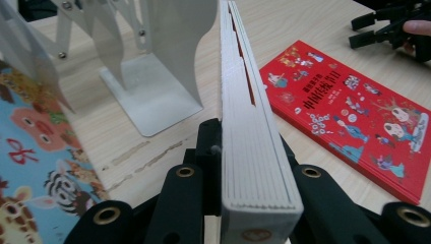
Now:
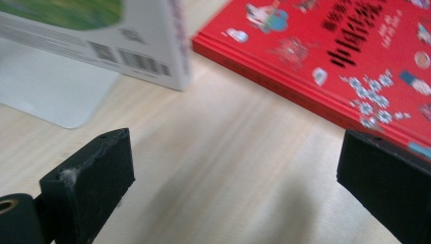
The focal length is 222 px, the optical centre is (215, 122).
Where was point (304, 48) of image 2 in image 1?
[292, 97]
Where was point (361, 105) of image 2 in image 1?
[313, 125]
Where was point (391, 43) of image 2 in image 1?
[333, 102]
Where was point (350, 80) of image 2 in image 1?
[310, 114]
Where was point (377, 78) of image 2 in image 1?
[323, 116]
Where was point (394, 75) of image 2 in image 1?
[330, 116]
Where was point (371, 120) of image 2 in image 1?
[316, 132]
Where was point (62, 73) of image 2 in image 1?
[178, 87]
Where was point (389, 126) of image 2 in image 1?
[323, 135]
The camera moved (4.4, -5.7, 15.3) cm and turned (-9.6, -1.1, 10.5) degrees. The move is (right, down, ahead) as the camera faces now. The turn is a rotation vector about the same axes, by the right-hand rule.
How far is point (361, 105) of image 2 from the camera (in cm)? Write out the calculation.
Match in image 1: (313, 125)
Lens distortion: small
With the camera's turn undone = (313, 125) rotated by (9.6, 1.1, -10.5) degrees = (315, 69)
Disparity in x = 315 - 361 = -46 px
Pixels from centre = 315 - 215 = 100 px
Depth = (focal length * move right - pixels from centre * move ahead) / disparity = (222 * 4.4 - 100 * 15.3) / (-46) = (976.8 - 1530) / (-46) = -553.2 / (-46) = 12.0 cm
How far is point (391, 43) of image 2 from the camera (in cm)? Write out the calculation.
Match in image 1: (333, 102)
Lens distortion: small
With the camera's turn undone = (333, 102) rotated by (9.6, 1.1, -10.5) degrees = (334, 40)
Disparity in x = 334 - 391 = -57 px
Pixels from centre = 334 - 215 = 119 px
Depth = (focal length * move right - pixels from centre * move ahead) / disparity = (222 * 4.4 - 119 * 15.3) / (-57) = (976.8 - 1820.7) / (-57) = -843.9 / (-57) = 14.8 cm
